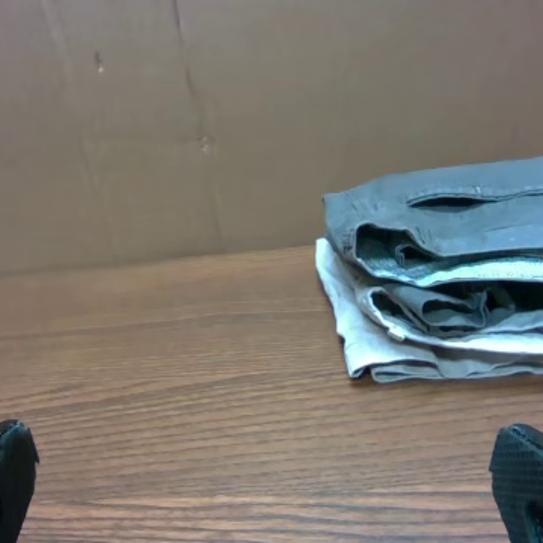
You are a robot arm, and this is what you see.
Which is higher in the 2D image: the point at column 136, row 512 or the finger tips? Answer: the finger tips
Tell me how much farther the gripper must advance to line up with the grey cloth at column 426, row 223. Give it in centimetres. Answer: 31.9
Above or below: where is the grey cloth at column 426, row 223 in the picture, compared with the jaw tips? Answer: above
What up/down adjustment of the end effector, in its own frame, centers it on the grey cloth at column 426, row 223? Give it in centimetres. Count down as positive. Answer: 6.5
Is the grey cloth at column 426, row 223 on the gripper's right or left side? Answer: right
